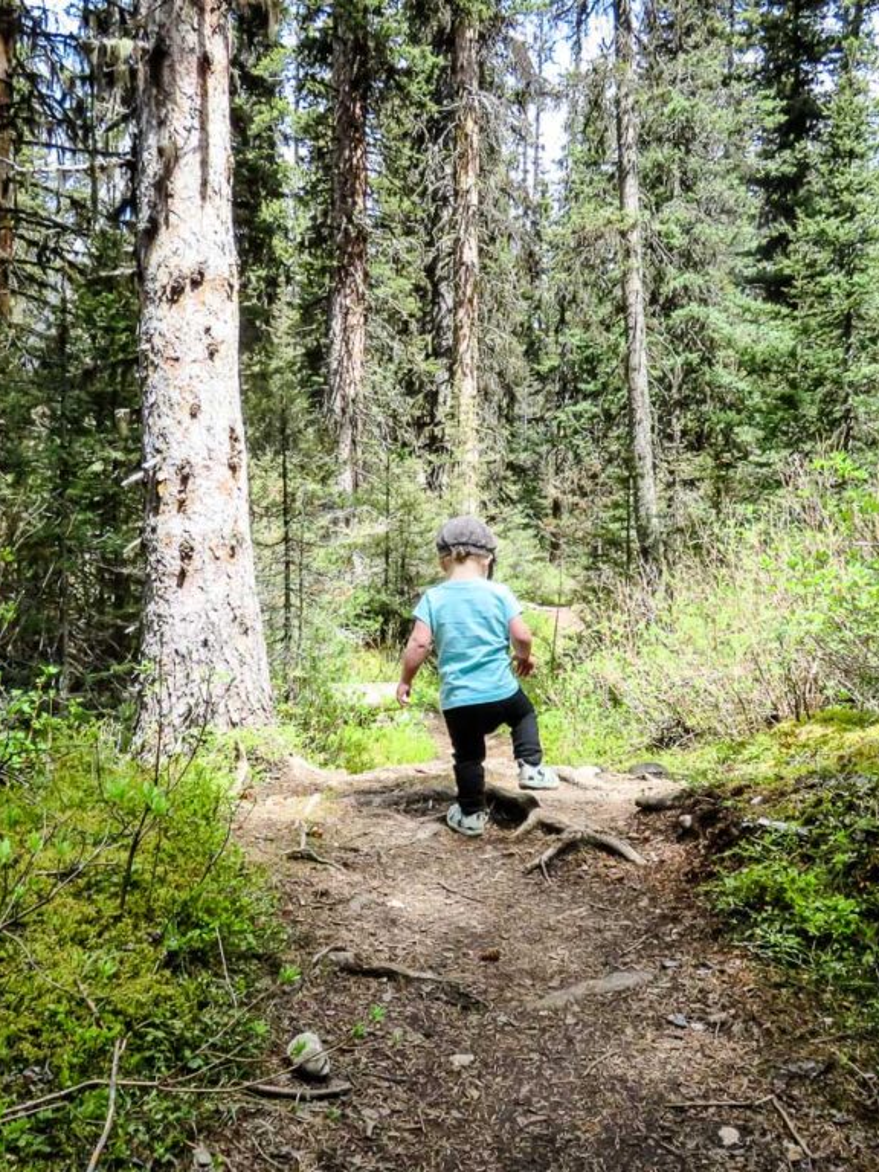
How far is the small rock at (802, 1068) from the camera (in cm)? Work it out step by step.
Opposite edges: (781, 1070), (828, 1068)
True size ≈ 15.1 cm
Size in pixels = √((828 - 781)² + (1070 - 1068)²) = 47 px
Focal length ≈ 800 px
Depth = focal length × true size / size in pixels = 800 × 15.1 / 47 = 257.0 cm
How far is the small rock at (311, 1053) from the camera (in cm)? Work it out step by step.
Opposite edges: (308, 1030), (308, 1080)
True size ≈ 16.3 cm
Size in pixels = 1080 - 1030 = 50 px
Depth = focal length × true size / size in pixels = 800 × 16.3 / 50 = 260.8 cm
